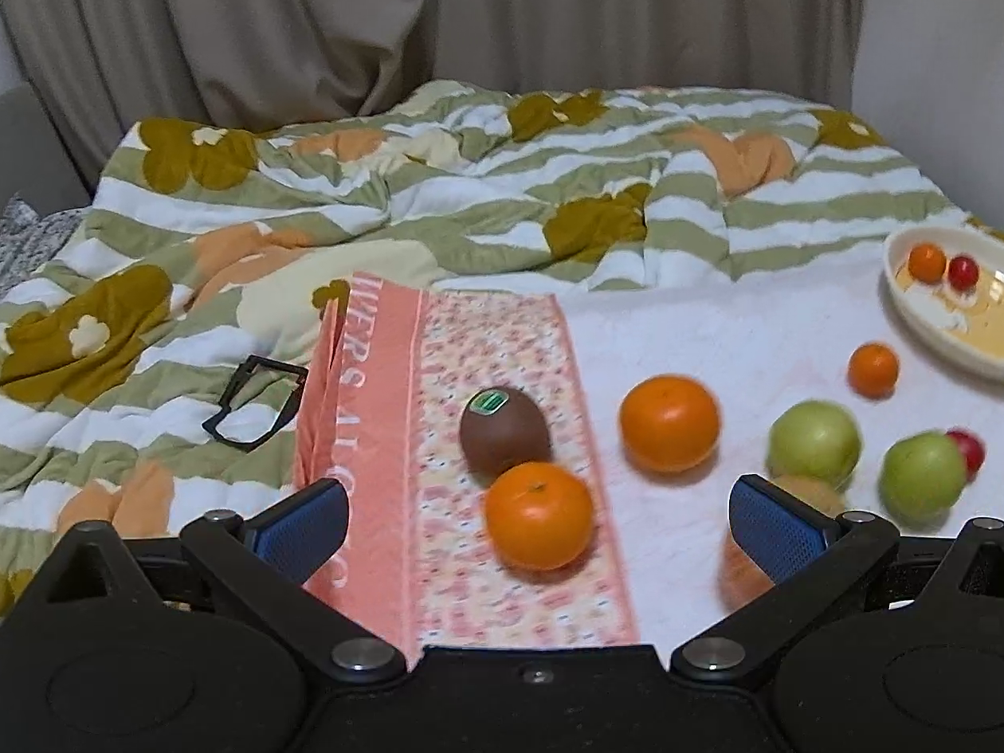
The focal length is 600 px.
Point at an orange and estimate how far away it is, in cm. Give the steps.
Pixel: (668, 419)
Edges: (621, 429), (720, 419)
Span in the image = √((720 − 621)² + (429 − 419)²) = 100 px
Actual span ≈ 5.7 cm
Distance from the camera = focal length × actual span / span in the image = 600 × 5.7 / 100 = 34.2 cm
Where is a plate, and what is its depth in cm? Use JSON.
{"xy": [997, 257], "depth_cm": 44.6}
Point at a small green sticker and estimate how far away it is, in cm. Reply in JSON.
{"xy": [488, 401], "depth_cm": 34.0}
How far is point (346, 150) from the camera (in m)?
1.038
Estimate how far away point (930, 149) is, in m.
1.093
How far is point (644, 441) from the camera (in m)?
0.324
